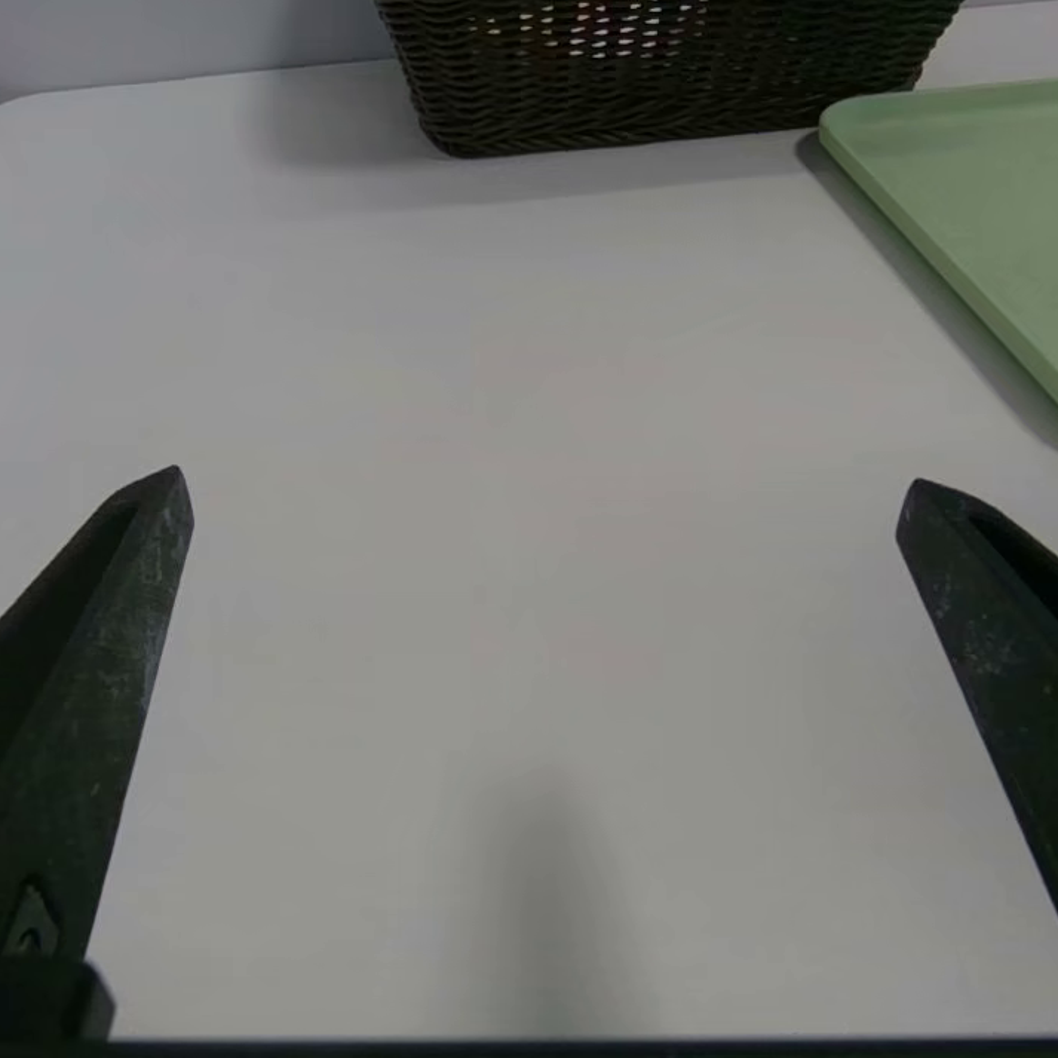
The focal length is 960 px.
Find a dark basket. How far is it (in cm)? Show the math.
Location: (546, 69)
Edges: (405, 72), (917, 72)
Span in pixels = 917 − 405 = 512 px
Real span ≈ 23.6 cm
Distance = focal length × real span ÷ span in pixels = 960 × 23.6 ÷ 512 = 44.2 cm
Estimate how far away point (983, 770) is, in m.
0.20
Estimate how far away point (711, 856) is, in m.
0.19
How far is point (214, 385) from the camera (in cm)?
32.6
